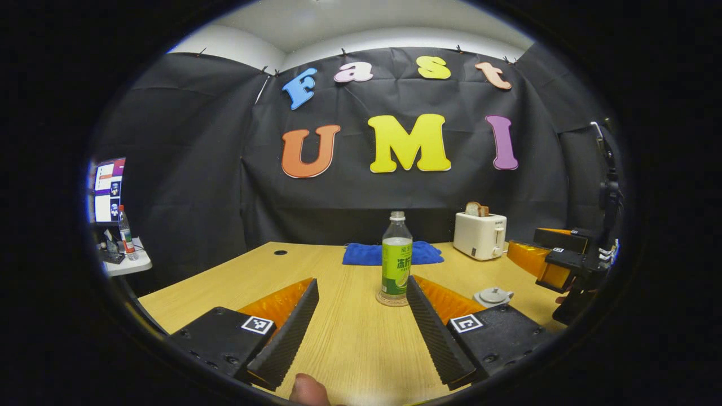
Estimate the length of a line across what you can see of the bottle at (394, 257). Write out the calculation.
Real size: about 5.4 cm
Opposite edges: (381, 257), (410, 259)
Size in the image = sqrt((410 - 381)^2 + (259 - 257)^2) = 29 px
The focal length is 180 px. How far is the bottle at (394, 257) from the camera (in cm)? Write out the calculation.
Depth = focal length * real size / size in the image = 180 * 5.4 / 29 = 33.5 cm
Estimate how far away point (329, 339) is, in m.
0.20
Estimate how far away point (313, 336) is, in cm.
20.5
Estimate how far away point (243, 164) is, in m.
0.76
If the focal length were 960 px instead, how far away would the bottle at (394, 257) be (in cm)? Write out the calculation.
Depth = focal length * real size / size in the image = 960 * 5.4 / 29 = 178.8 cm
